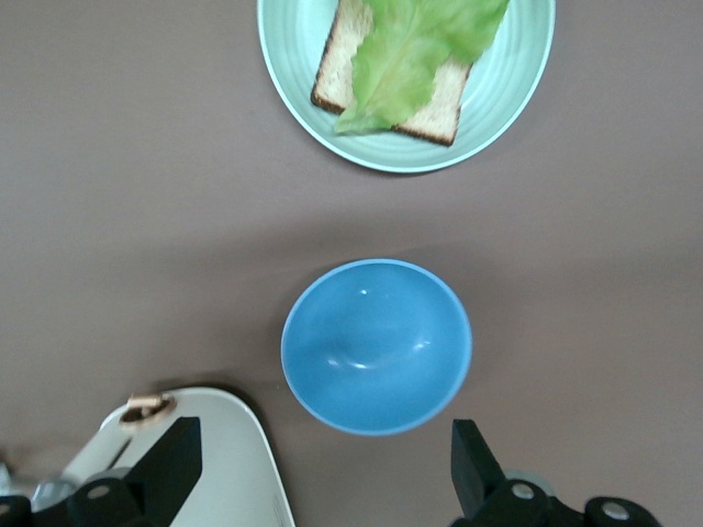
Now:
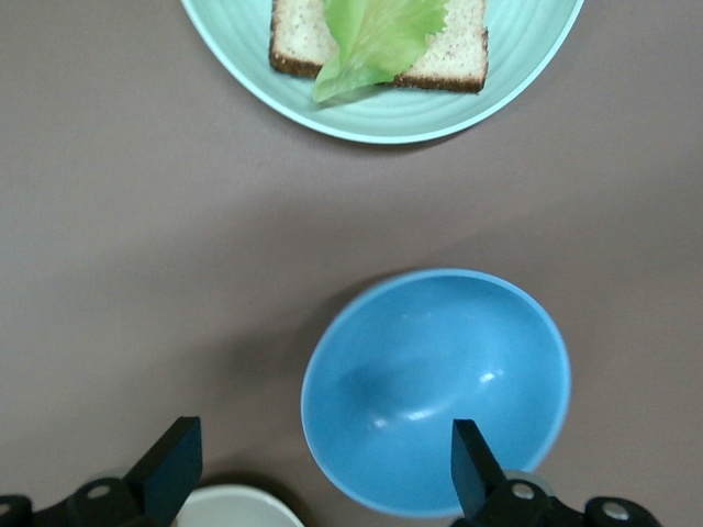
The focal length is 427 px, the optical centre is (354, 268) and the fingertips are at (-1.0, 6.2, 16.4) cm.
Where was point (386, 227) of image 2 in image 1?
[367, 227]
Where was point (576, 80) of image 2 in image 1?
[521, 151]
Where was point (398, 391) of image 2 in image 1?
[353, 347]
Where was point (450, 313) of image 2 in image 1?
[396, 294]
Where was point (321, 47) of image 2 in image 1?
[347, 96]
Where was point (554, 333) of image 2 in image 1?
[463, 318]
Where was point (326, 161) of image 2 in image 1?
[335, 172]
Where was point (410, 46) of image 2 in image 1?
[405, 109]
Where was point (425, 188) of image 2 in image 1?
[401, 205]
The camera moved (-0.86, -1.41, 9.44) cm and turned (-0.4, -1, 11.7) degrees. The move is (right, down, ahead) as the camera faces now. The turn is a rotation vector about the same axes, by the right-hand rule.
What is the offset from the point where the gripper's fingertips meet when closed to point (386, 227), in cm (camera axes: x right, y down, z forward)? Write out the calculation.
Same point in image 1: (367, 227)
Lens distortion: small
With the camera's turn undone = (367, 227) rotated by (0.4, 1, -11.7) degrees = (366, 221)
Parallax in x = 366 - 386 = -20 px
Pixels from centre = 366 - 354 = 12 px
Depth = (focal length * move right - pixels from centre * move ahead) / parallax = (427 * (-0.86) - 12 * 9.44) / (-20) = (-367.22 - 113.28) / (-20) = -480.5 / (-20) = 24.0 cm
Right of the camera = (x - centre x) * depth / focal length = (386 - 354) * 24.0 / 427 = 1.8 cm
Down from the camera = (y - centre y) * depth / focal length = (227 - 268) * 24.0 / 427 = -2.3 cm
Offset = (right, down, depth) - fingertips = (1.8, -2.3, 24.0) - (-1.0, 6.2, 16.4) = (2.8, -8.5, 7.6) cm
Between the fingers? no
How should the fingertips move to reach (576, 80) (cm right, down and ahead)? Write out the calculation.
Same point in image 1: (521, 151)
Lens distortion: small
With the camera's turn undone = (521, 151) rotated by (0.4, 1, -11.7) degrees = (502, 115)
Parallax in x = 502 - 576 = -74 px
Pixels from centre = 502 - 354 = 148 px
Depth = (focal length * move right - pixels from centre * move ahead) / parallax = (427 * (-0.86) - 148 * 9.44) / (-74) = (-367.22 - 1397.12) / (-74) = -1764.34 / (-74) = 23.8 cm
Right of the camera = (x - centre x) * depth / focal length = (576 - 354) * 23.8 / 427 = 12.4 cm
Down from the camera = (y - centre y) * depth / focal length = (80 - 268) * 23.8 / 427 = -10.5 cm
Offset = (right, down, depth) - fingertips = (12.4, -10.5, 23.8) - (-1.0, 6.2, 16.4) = (13.4, -16.7, 7.4) cm
Between the fingers? no
